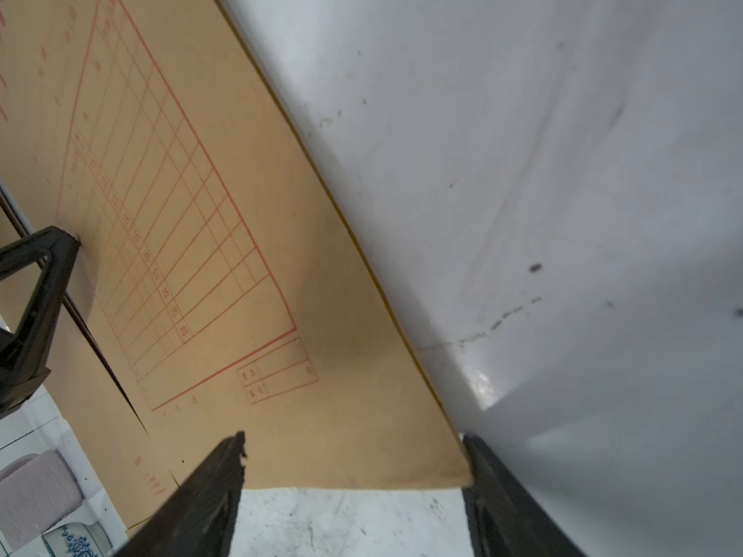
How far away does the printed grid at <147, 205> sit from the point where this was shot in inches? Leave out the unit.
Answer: 6
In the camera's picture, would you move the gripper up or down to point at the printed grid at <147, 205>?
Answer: up
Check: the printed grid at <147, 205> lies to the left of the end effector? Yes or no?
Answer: yes
